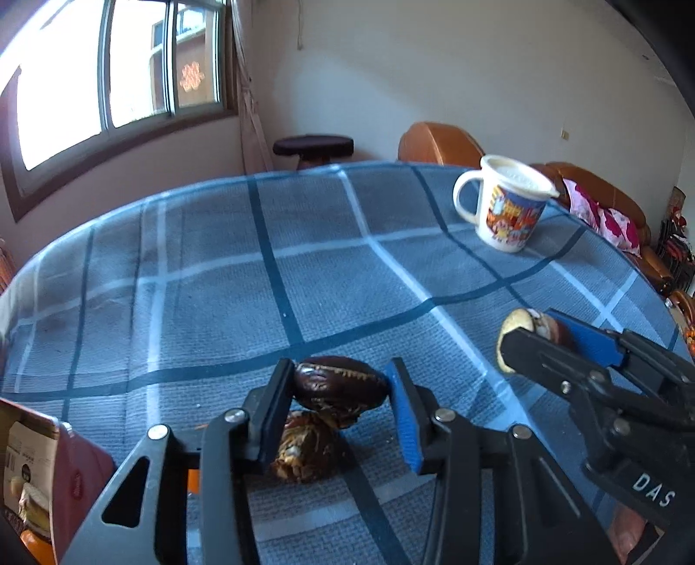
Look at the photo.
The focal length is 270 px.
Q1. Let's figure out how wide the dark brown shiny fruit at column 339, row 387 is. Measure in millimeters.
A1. 35 mm

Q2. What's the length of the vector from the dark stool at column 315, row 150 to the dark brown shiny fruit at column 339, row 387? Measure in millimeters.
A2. 1879 mm

